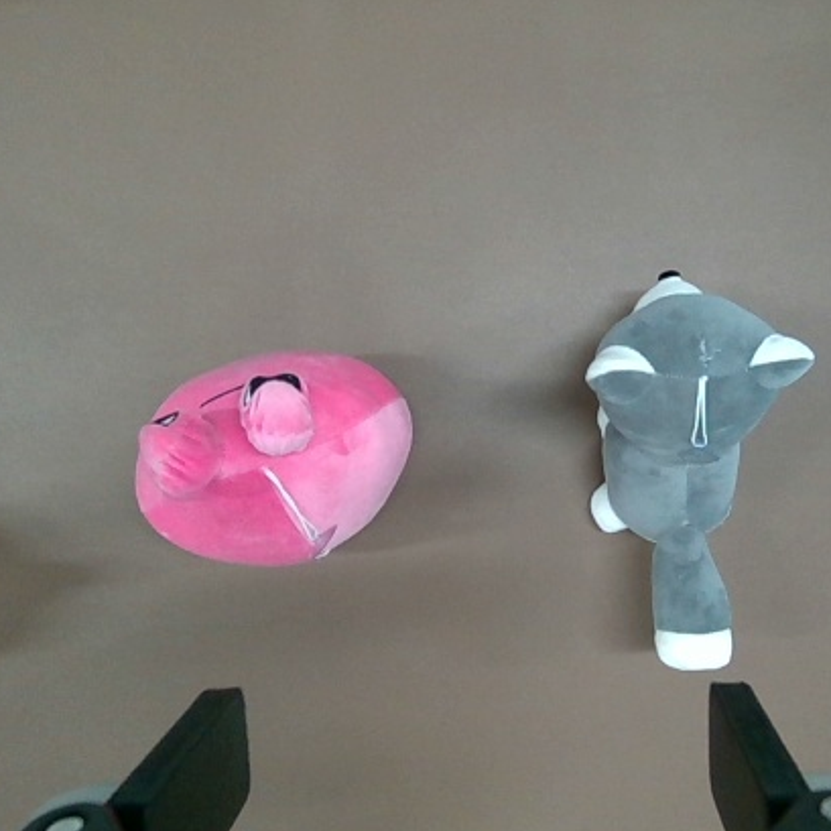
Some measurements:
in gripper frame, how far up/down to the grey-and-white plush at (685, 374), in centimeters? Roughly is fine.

Move 5 cm up.

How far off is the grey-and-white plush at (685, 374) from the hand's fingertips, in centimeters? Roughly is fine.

34 cm.

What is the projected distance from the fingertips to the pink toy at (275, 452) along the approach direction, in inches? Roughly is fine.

The pink toy at (275, 452): 11 in.

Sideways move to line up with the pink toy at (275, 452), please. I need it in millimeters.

Around 132 mm to the left.

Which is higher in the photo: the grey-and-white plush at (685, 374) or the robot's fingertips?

In the photo, the grey-and-white plush at (685, 374) appears higher than the robot's fingertips.

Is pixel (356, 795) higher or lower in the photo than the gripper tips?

In the photo, pixel (356, 795) appears lower than the gripper tips.

